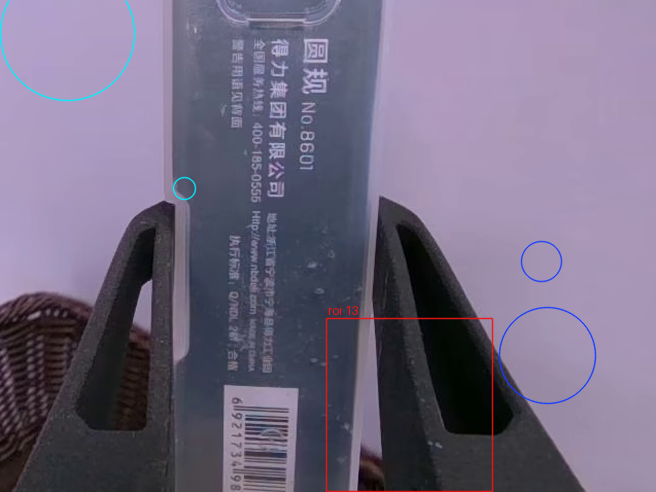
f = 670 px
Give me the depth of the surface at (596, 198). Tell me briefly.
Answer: About 28.5 cm from the camera.
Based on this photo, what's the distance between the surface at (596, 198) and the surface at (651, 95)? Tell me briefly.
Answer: Straight line: 4.2 cm.
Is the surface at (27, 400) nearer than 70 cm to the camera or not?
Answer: yes
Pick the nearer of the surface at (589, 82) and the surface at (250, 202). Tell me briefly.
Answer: Closer: the surface at (250, 202)
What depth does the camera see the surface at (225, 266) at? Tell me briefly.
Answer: It's roughly 12.6 cm from the lens.
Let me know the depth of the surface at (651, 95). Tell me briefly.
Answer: 26.9 cm, roughly.
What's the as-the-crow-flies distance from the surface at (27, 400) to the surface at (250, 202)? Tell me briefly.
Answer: The distance is about 40.0 cm.
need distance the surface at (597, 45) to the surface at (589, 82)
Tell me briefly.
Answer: Close to 1.4 cm.
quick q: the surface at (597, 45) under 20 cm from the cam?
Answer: no
